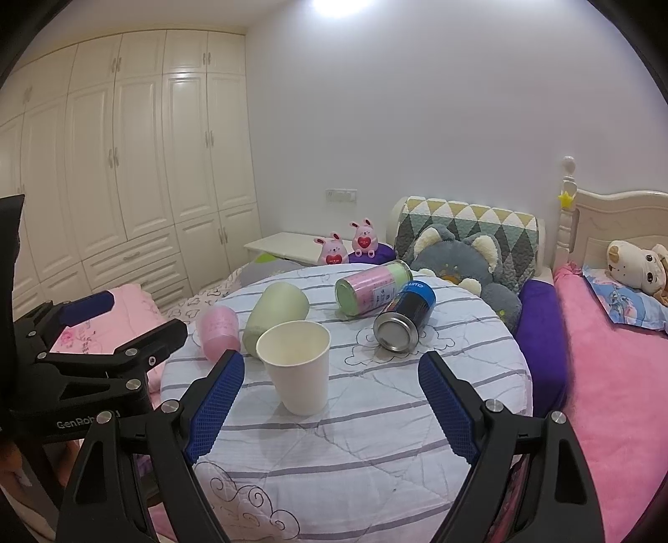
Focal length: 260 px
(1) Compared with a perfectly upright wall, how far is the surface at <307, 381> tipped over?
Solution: 7°.
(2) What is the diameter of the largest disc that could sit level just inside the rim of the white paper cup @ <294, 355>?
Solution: 66 mm.
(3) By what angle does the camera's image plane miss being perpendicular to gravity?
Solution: 68°.
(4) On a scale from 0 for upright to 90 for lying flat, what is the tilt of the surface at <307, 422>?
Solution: 90°.
